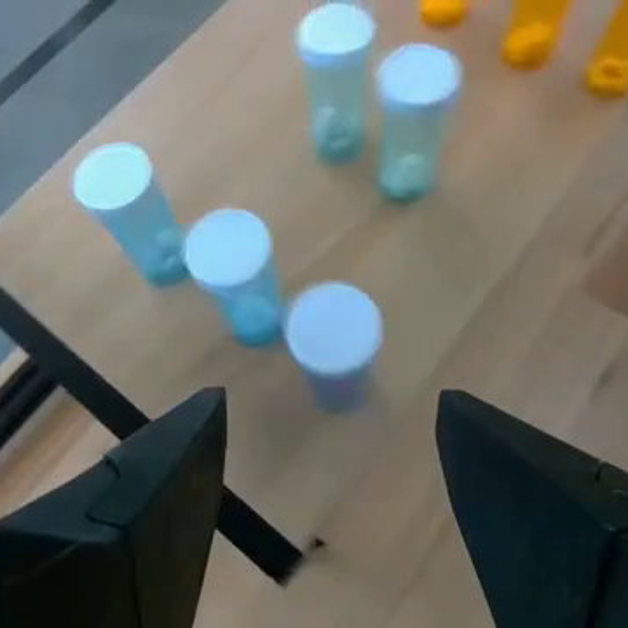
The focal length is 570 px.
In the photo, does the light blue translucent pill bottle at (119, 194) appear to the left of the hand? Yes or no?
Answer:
yes
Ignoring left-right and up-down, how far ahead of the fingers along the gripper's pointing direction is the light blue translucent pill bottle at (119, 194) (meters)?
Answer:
0.087 meters
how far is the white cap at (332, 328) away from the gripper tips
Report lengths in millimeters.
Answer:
54 millimeters
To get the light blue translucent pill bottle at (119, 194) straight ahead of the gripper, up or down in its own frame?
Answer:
up
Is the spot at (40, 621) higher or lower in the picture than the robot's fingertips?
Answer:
lower
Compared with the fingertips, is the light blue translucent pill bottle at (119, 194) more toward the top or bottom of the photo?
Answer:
top
